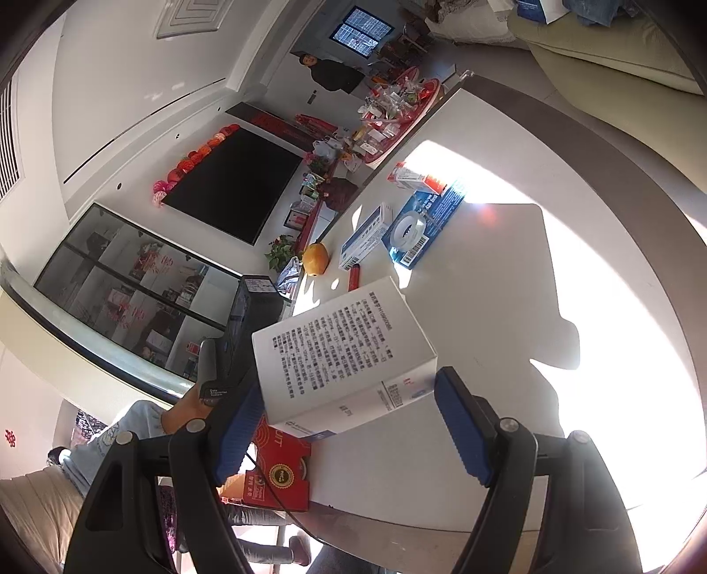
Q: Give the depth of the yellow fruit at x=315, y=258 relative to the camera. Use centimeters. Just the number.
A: 60.7
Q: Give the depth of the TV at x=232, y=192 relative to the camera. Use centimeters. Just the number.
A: 249.8
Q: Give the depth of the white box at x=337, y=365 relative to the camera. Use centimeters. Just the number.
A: 10.0
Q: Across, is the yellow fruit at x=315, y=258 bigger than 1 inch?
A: yep
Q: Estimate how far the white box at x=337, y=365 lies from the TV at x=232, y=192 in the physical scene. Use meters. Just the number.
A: 2.925
